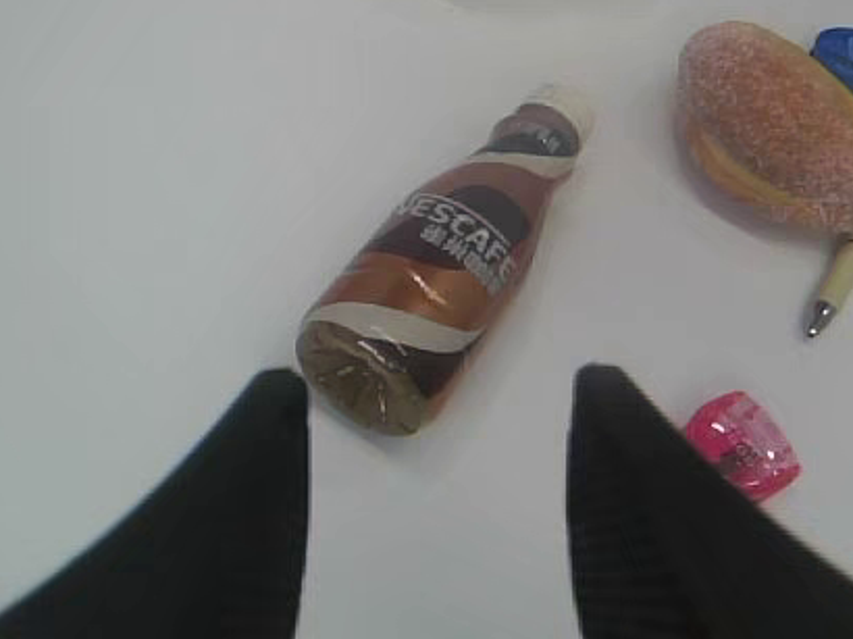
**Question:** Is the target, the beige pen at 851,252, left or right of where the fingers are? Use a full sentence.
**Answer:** To bring the tool in line with the beige pen at 851,252, nudge it right.

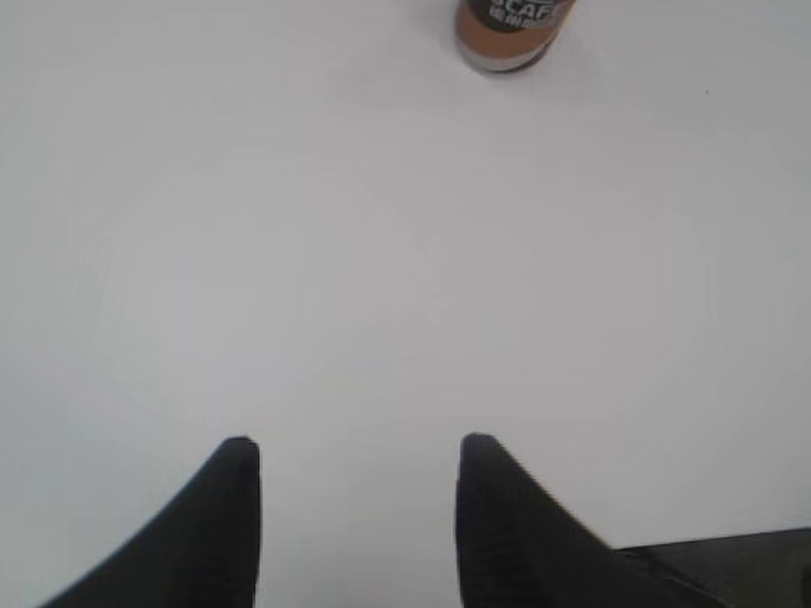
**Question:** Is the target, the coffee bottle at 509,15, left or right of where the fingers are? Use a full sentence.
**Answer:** To bring the tool in line with the coffee bottle at 509,15, nudge it right.

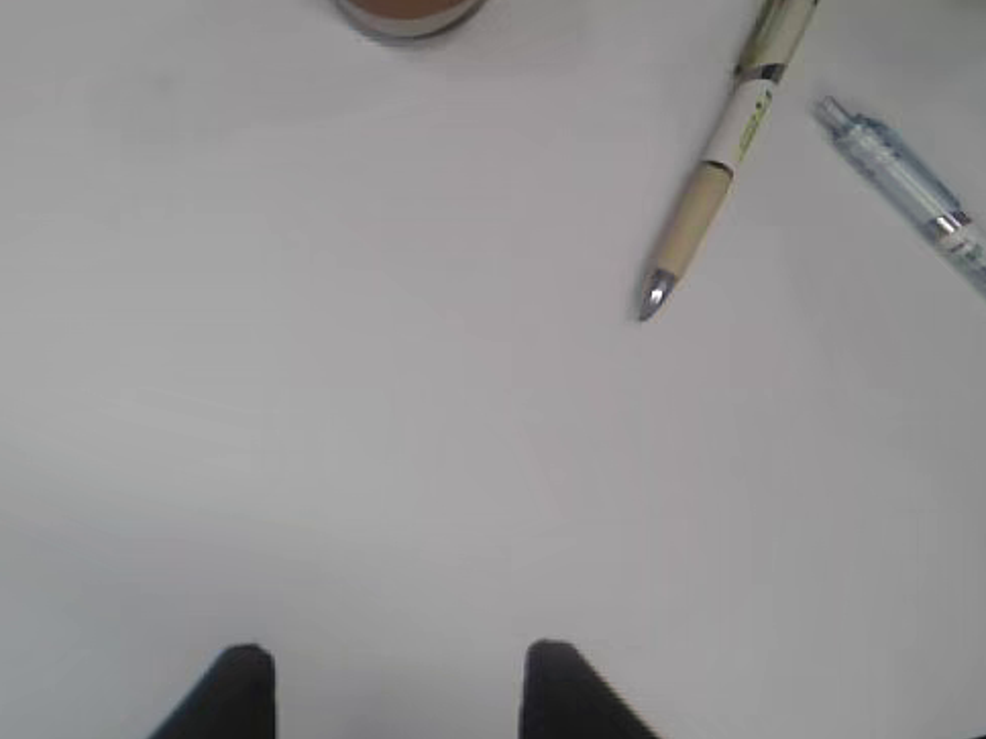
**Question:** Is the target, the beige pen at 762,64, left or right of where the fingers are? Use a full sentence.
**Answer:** To bring the tool in line with the beige pen at 762,64, nudge it right.

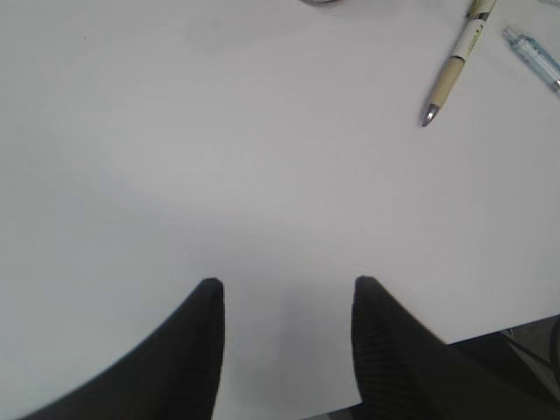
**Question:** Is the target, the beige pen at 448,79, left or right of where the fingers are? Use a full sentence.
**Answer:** To bring the tool in line with the beige pen at 448,79, nudge it right.

